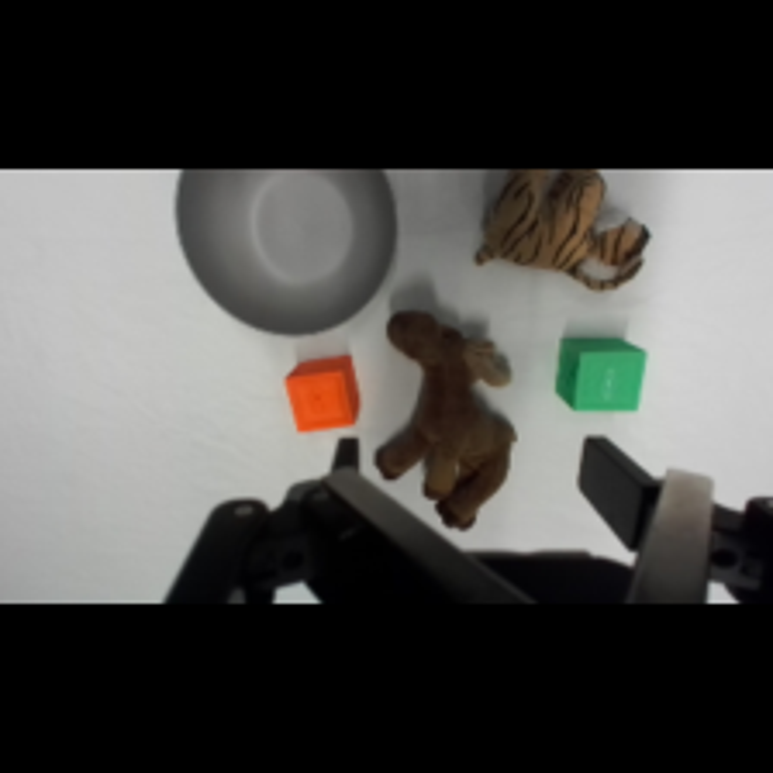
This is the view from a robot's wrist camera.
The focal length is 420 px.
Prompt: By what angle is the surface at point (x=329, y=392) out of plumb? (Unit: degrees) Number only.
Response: 89

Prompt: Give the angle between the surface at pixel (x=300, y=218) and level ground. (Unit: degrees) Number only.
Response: 1

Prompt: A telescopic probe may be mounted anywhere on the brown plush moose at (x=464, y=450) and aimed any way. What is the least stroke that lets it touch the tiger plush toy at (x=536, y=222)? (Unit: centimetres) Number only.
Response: 6

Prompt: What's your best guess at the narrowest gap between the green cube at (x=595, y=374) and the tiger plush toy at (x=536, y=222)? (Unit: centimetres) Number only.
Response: 5

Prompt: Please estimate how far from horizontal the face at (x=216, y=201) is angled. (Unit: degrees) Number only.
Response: 63

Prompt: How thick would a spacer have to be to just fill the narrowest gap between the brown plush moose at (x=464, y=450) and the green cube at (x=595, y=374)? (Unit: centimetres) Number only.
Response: 5

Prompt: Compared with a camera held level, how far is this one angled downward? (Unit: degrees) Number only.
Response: 72

